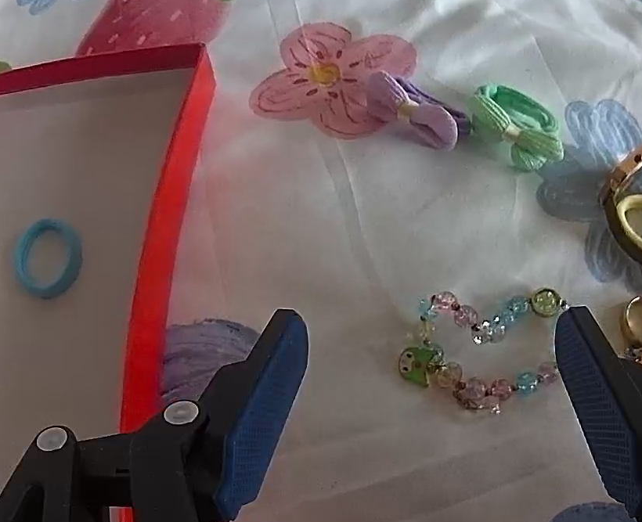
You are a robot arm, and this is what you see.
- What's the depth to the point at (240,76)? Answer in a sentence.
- Looking through the camera, the point at (240,76) is about 24.2 cm away.
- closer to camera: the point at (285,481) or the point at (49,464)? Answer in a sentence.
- In the depth comparison of the point at (285,481) and the point at (49,464), the closer one is the point at (49,464).
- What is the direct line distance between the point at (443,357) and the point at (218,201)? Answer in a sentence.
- In the real scene, the point at (443,357) and the point at (218,201) are separated by 11.4 cm, point to point.
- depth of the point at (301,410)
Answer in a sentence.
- Judging by eye, the point at (301,410) is 16.7 cm from the camera.
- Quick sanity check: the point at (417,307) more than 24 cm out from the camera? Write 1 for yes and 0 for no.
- 0
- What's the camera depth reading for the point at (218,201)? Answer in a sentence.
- The range from the camera to the point at (218,201) is 21.1 cm.
